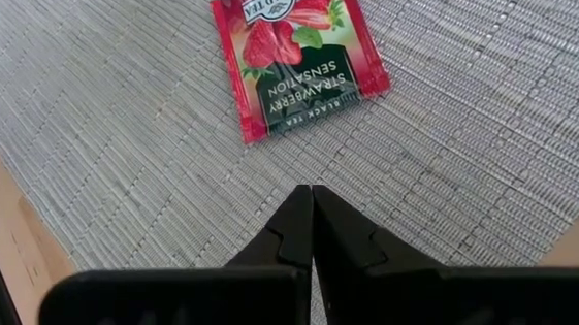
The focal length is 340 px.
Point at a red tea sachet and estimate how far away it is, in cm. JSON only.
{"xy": [301, 56], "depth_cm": 14.5}
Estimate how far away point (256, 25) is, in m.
0.16
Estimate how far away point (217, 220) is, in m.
0.15
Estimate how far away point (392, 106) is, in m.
0.13
